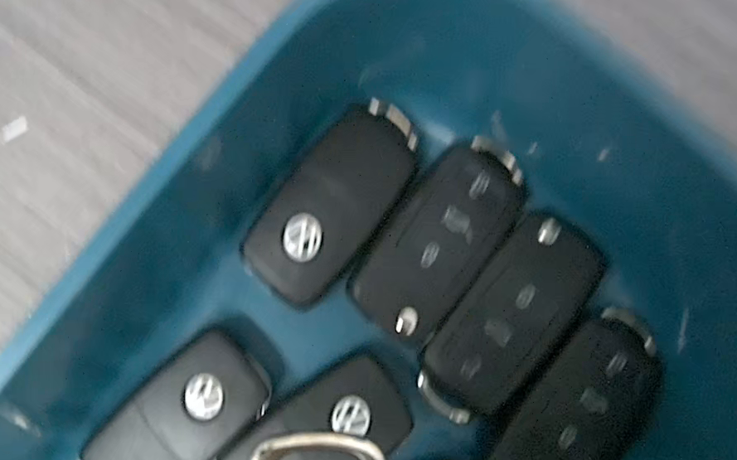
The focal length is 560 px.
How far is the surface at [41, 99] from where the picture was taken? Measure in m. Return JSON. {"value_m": 0.198}
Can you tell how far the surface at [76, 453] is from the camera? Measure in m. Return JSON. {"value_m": 0.166}
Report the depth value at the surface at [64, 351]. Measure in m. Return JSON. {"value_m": 0.132}
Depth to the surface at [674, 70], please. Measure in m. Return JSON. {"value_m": 0.211}
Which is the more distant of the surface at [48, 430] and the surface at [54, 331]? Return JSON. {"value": "surface at [48, 430]"}
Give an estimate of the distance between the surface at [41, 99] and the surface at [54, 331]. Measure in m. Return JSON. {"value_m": 0.108}
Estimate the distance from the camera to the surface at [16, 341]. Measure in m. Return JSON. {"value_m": 0.118}
